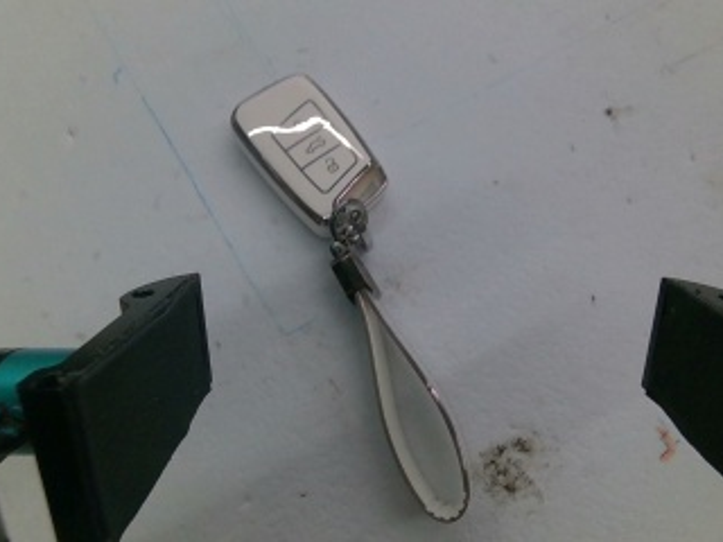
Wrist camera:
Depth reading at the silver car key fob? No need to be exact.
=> ~19 cm
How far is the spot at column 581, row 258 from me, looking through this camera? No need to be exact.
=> ~19 cm
